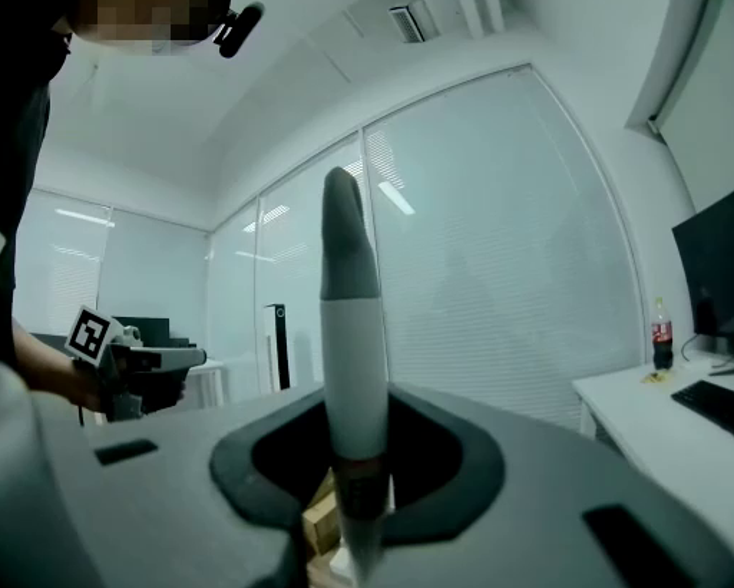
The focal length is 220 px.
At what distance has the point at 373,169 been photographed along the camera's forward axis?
1168 millimetres

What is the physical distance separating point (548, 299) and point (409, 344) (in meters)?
0.638

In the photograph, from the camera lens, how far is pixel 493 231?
0.832 metres

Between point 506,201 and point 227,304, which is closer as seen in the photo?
point 506,201

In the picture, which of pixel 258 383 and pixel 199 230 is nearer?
pixel 258 383

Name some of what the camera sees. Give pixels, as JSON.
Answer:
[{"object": "handle", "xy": [350, 359]}]

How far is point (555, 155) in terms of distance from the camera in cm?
66.6

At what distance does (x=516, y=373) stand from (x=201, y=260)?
318.9cm

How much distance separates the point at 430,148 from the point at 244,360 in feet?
7.031

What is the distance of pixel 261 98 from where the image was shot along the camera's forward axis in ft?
6.017

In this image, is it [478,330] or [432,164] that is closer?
[478,330]

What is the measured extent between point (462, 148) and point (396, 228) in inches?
21.27

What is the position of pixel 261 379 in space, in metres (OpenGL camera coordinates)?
(-0.858, -0.707, -1.628)

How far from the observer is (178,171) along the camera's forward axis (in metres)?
2.030

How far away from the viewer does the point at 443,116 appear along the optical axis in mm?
942

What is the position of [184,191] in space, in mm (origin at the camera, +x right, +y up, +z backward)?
(-2364, 1282, -2118)

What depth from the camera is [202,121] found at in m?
1.838

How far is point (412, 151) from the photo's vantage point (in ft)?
3.421
